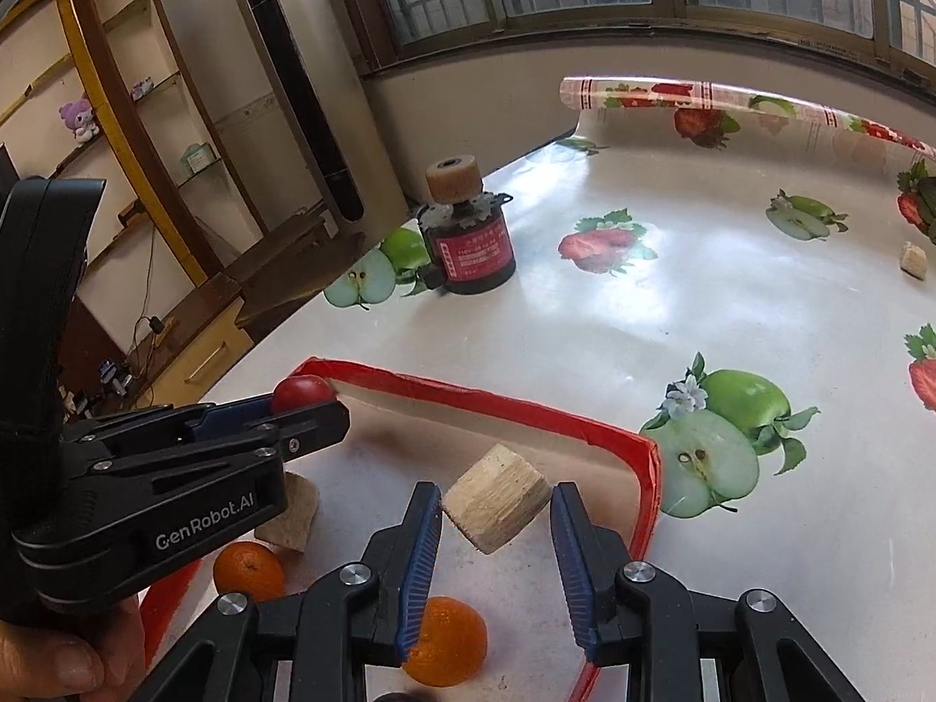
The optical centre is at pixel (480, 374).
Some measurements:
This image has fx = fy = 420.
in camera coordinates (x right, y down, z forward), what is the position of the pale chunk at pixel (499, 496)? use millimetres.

[2, 31, 116]

